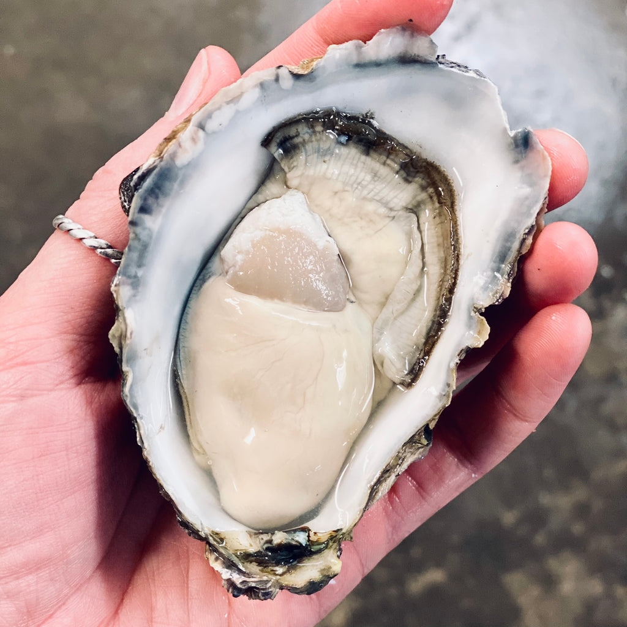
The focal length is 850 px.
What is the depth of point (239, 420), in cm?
16.7
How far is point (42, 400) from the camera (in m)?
0.17
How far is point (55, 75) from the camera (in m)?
0.25
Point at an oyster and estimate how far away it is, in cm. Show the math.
Position in the image: (312, 292)
Opposite edges: (207, 555), (422, 37)
Span in pixels = √((422 - 207)² + (555 - 37)²) = 561 px
Real span ≈ 11.0 cm
Distance from the camera = focal length · real span / span in pixels = 850 · 11.0 / 561 = 16.7 cm
